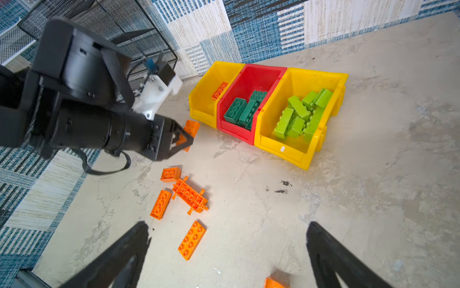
Of the red bin at <248, 74> and the lime green bricks at <301, 113>, the object with the smaller distance to the gripper's fingertips is the lime green bricks.
From the jaws, the small square brick at <170, 173> is off to the left as seen in the photo.
Taking the flat brick at <161, 204> as reference, the dark green bricks at <239, 112> appears on the right side in the photo.
